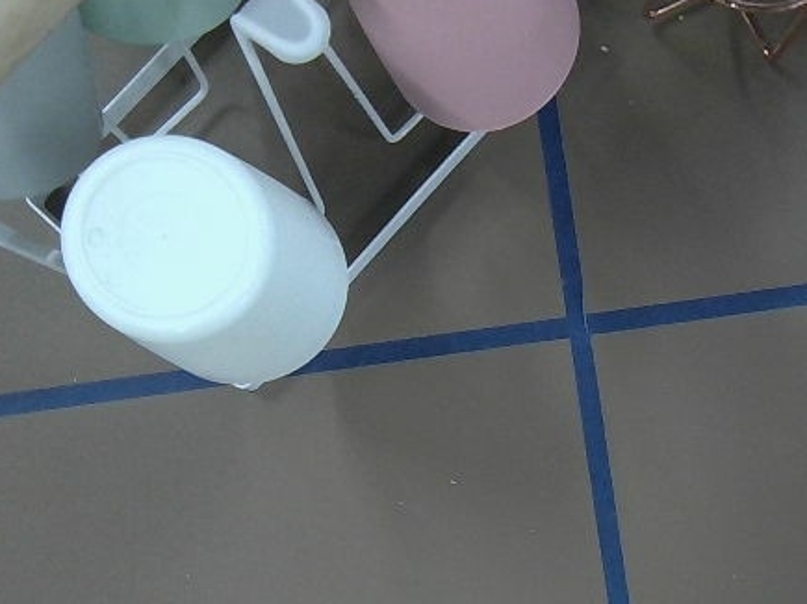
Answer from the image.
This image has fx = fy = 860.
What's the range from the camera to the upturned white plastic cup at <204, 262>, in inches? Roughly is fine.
roughly 9 in
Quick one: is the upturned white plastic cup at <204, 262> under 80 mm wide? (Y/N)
Y
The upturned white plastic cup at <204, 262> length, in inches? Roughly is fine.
roughly 4 in
